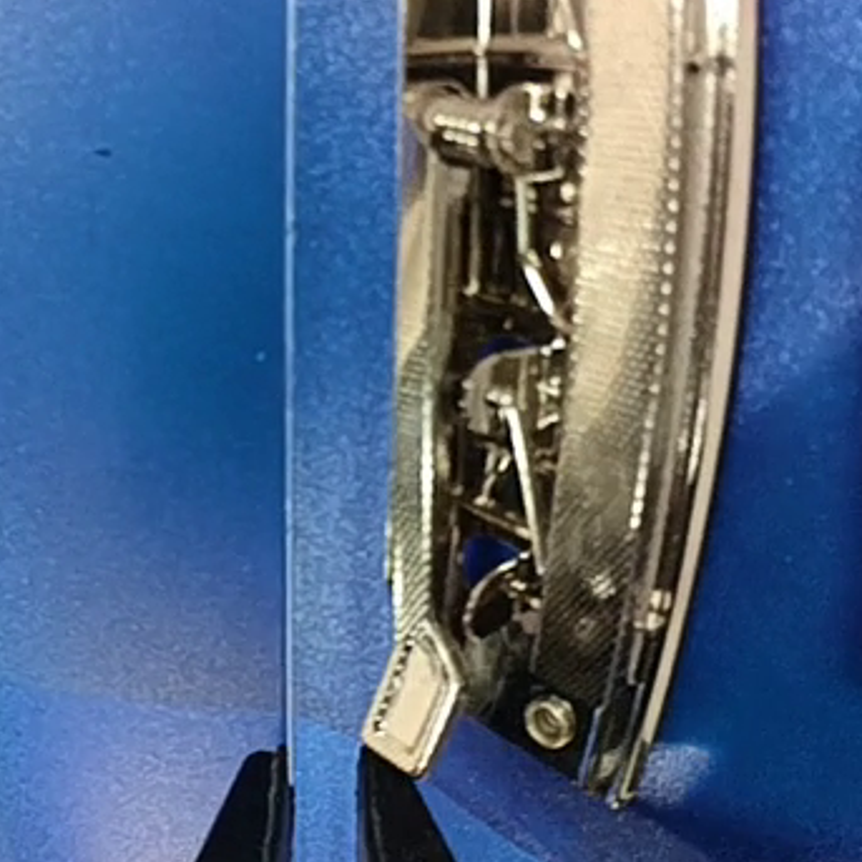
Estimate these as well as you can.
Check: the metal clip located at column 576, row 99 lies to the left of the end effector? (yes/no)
no
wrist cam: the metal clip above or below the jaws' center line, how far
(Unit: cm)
up by 8
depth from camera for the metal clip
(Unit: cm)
7
